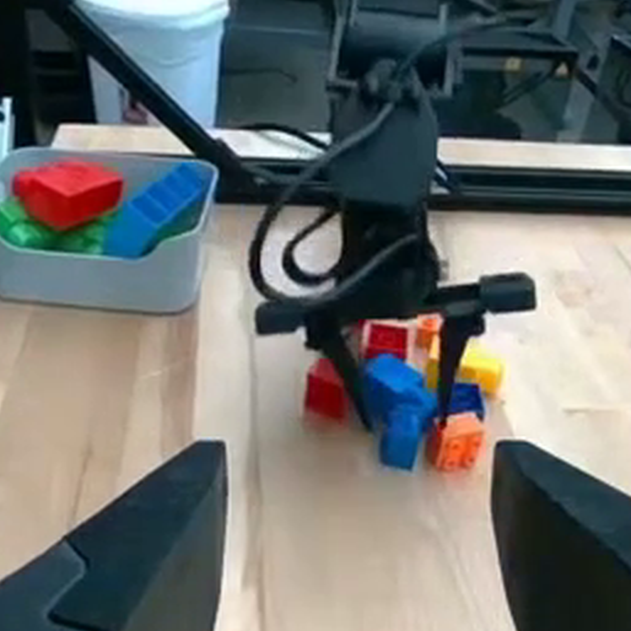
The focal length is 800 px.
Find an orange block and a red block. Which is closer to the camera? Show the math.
Orange block: pixel (457, 435), depth ≈ 53.9 cm
Red block: pixel (69, 190), depth ≈ 65.6 cm
Depths: 53.9 < 65.6
Closer: orange block
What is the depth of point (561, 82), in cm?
268.6
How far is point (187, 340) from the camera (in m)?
0.651
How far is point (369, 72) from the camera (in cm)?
43.9
